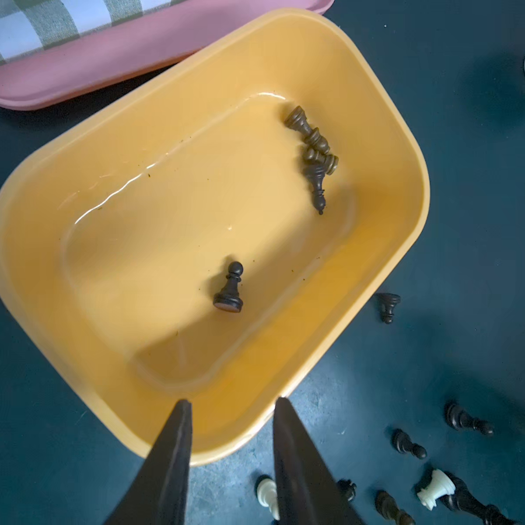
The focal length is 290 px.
Prompt: If you push the black pawn at (403, 443) sideways from its left side, as seen from the camera, does it move toward the gripper or away from the gripper? Format: JSON
Response: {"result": "away from the gripper"}

Prompt: If you index the photo as a matrix with rows counted from the top, does the black pawn at (403, 443) sit in a later row than the dark pawn at (228, 301)? Format: JSON
Response: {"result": "yes"}

Prompt: Is a right pan the correct fix for the black pawn at (403, 443) being off-centre? Format: JSON
Response: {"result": "yes"}

